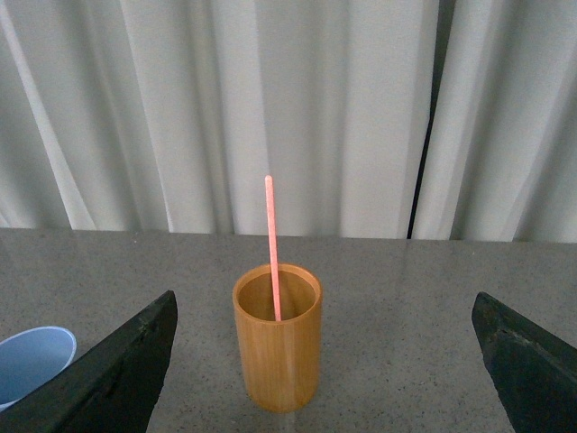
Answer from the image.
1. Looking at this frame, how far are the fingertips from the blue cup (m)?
0.346
